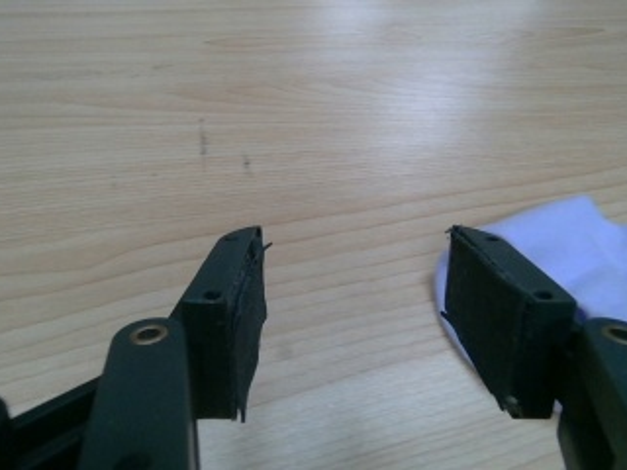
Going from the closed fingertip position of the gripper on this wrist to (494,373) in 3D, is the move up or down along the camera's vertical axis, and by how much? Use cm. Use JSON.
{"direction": "down", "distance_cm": 1.9}

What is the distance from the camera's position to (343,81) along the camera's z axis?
0.27 meters

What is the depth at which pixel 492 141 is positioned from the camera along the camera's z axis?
0.25m

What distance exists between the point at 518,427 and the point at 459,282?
0.276 feet

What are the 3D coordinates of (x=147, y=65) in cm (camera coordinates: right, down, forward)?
(-10.1, -10.4, 25.9)

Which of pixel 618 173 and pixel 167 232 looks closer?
pixel 167 232

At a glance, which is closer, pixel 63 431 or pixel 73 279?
pixel 63 431

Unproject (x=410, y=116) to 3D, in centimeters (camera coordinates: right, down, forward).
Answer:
(5.8, -7.1, 25.4)

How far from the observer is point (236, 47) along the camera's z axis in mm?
281

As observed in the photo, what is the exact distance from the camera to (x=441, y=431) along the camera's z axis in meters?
0.15

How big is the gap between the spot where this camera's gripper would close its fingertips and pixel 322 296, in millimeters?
63

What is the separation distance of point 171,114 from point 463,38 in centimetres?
22.7

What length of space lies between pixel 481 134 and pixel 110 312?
0.712 ft

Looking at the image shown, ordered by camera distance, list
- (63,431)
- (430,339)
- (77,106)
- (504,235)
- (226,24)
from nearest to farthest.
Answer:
(63,431), (430,339), (504,235), (77,106), (226,24)

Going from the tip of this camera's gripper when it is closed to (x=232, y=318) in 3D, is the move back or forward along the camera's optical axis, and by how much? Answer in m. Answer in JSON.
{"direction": "back", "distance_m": 0.038}

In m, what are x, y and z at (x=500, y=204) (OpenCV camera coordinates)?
(0.095, -0.015, 0.217)

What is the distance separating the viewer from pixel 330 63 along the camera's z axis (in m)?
0.28

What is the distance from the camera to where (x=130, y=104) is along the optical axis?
236mm

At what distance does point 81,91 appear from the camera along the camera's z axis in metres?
0.24

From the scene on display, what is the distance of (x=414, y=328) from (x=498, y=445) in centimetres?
4.9

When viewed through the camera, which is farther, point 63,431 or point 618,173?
point 618,173

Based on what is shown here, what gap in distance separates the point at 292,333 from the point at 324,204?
0.224ft

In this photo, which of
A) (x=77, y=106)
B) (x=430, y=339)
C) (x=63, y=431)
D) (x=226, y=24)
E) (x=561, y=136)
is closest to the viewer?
(x=63, y=431)

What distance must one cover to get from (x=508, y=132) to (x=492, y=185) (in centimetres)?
5.1

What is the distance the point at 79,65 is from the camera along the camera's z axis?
252mm

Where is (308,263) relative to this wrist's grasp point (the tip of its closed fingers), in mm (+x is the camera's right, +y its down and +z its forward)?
(-11, 5, 70)

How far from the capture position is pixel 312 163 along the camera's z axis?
8.72 inches
